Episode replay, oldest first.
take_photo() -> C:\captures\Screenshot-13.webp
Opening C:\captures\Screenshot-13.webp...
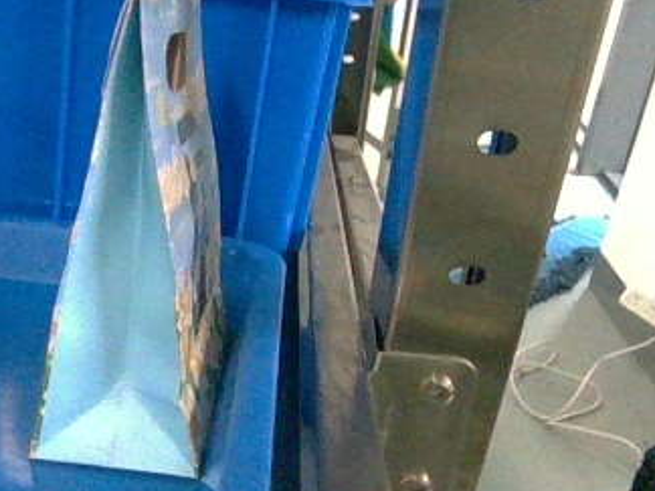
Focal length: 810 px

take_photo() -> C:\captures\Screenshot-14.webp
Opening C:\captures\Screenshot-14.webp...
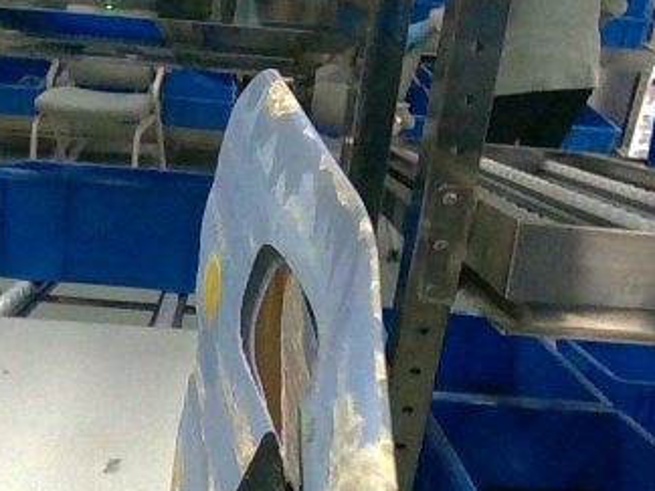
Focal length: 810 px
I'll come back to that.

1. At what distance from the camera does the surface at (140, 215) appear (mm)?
1197
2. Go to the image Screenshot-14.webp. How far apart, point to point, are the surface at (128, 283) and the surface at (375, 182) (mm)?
563
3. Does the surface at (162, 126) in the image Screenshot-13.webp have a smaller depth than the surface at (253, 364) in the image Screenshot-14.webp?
Nope
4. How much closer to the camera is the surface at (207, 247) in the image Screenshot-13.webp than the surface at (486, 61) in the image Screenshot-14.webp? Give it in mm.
467
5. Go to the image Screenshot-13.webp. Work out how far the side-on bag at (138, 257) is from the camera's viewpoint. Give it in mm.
258
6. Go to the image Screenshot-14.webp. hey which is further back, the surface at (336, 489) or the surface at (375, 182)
surface at (375, 182)
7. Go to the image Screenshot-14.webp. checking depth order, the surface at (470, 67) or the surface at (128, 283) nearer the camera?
surface at (470, 67)
